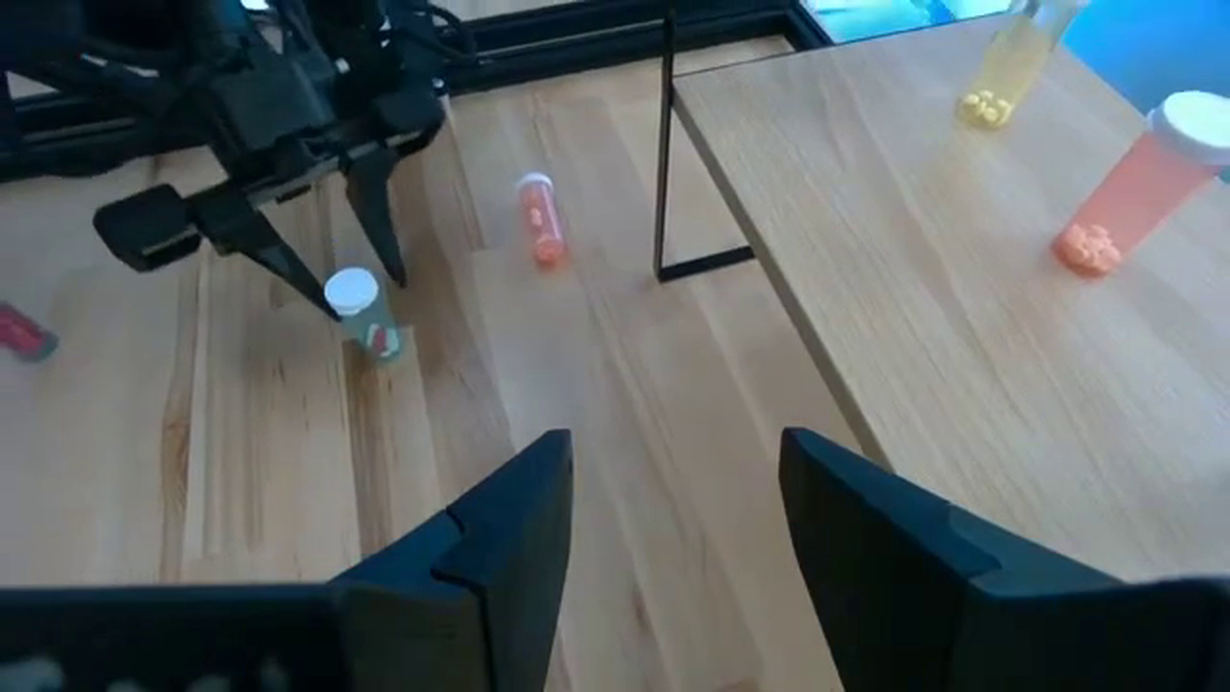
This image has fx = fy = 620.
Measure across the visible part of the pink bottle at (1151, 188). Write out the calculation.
Physical size ~ 2.4 cm
Opposite edges: (1124, 158), (1172, 210)
Size in pixels = sqrt((1172 - 1124)**2 + (210 - 158)**2) = 71 px
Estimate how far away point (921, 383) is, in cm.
20.6
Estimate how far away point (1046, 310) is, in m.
0.222
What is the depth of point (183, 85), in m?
0.311
